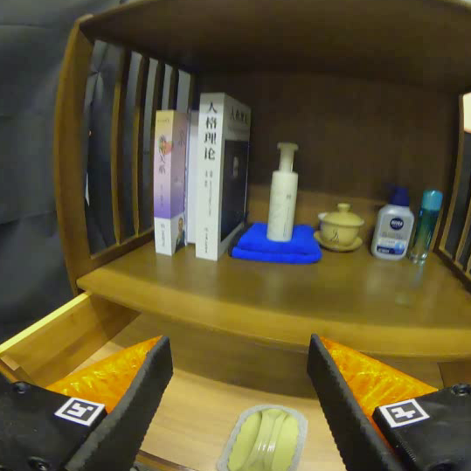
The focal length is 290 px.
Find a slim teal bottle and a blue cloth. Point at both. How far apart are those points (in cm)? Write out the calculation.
Slim teal bottle: pixel (433, 198), depth ≈ 39.1 cm
Blue cloth: pixel (297, 251), depth ≈ 41.6 cm
Difference across the image ≈ 24.6 cm
Depth difference = 41.6 - 39.1 = 2.5 cm
Straight-line distance = √(difference across the image² + depth difference²) = √(24.6² + 2.5²) = 24.7 cm
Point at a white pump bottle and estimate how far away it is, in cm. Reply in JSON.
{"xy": [286, 179], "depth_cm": 44.7}
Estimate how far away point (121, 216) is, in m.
0.39
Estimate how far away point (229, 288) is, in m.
0.33
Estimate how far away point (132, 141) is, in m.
0.39
